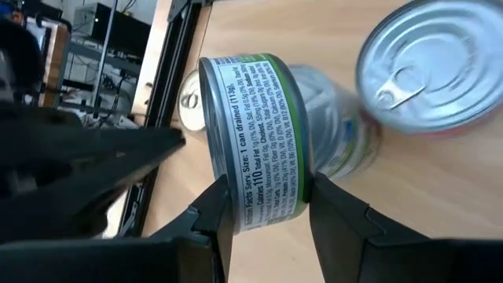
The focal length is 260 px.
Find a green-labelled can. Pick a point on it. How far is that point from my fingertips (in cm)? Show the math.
Where the fingertips would meet: pixel (273, 185), depth ≈ 10.9 cm
Green-labelled can: pixel (255, 141), depth ≈ 8.8 cm
Forward = object depth − fingertip depth = 8.8 − 10.9 = -2.1 cm
Right of the fingertips ≈ -0.8 cm
Down from the fingertips ≈ -1.9 cm
Straight-line distance = √(forward² + right² + down²) = √((-2.1)² + (-0.8)² + (-1.9)²) = 2.9 cm
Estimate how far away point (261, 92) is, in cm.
9.1
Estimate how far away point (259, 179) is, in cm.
9.0
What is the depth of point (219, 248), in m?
0.057
